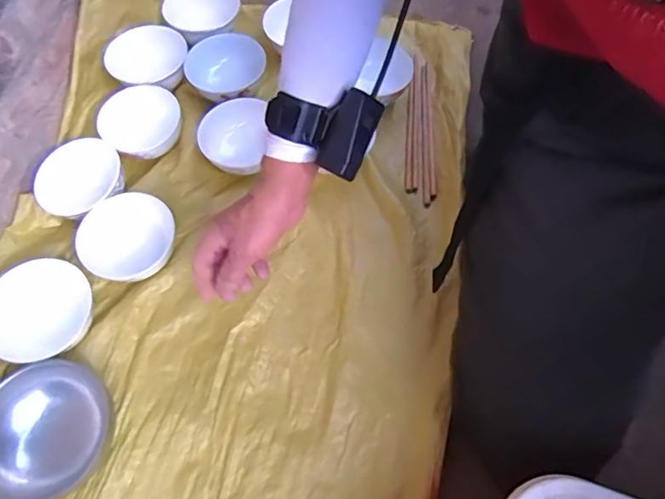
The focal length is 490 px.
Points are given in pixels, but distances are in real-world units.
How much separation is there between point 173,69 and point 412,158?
359 mm

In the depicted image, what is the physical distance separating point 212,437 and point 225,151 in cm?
35.6

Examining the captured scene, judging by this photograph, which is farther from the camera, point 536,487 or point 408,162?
point 408,162

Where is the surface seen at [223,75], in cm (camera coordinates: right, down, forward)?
(-16.1, -25.6, 72.1)

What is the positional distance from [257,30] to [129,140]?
0.965 feet

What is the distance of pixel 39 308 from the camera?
1.791 ft

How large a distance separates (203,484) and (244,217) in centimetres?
28.7

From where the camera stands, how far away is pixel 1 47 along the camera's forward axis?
22.06 inches

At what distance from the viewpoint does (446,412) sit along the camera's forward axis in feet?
1.711

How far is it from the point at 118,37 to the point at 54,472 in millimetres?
570

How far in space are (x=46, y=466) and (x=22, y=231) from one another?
299mm

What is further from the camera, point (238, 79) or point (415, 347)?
point (238, 79)

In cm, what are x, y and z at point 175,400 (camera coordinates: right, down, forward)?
(-17.4, 16.7, 54.2)

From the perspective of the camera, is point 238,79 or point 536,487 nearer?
point 536,487

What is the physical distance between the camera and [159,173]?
0.652 meters

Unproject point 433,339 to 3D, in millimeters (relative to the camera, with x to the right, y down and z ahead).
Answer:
(115, 103, 560)

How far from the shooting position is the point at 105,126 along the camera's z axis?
638mm

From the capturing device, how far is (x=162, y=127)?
0.656 m

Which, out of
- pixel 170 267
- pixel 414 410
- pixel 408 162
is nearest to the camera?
pixel 414 410

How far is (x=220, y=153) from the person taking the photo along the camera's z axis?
0.650 metres

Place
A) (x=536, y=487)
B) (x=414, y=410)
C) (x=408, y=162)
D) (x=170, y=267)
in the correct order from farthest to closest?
1. (x=408, y=162)
2. (x=170, y=267)
3. (x=414, y=410)
4. (x=536, y=487)

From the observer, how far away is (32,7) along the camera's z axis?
598mm

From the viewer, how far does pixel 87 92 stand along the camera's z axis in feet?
2.290
